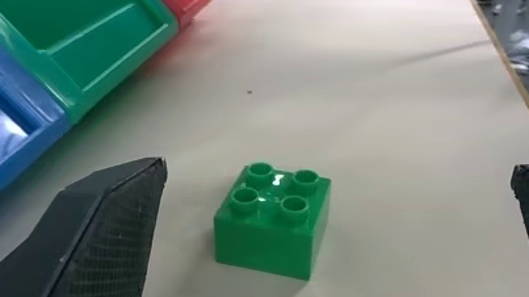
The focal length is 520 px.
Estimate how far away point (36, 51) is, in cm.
19.2
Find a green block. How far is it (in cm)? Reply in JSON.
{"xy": [271, 222], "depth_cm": 16.3}
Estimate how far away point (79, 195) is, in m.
0.076
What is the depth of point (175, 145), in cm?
23.7
